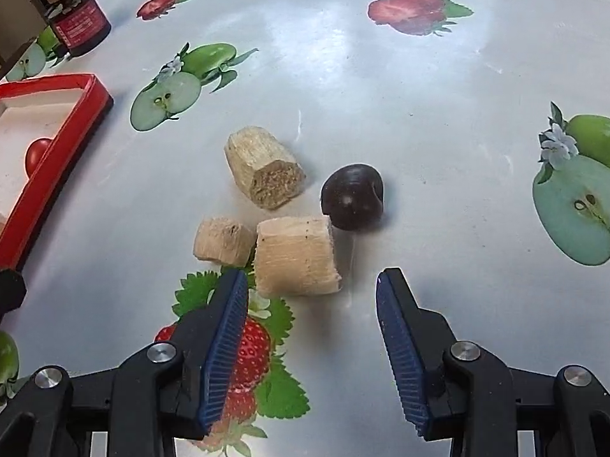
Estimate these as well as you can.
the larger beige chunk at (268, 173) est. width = 27 millimetres
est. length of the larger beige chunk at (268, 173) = 42 millimetres
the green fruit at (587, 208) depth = 147 millimetres
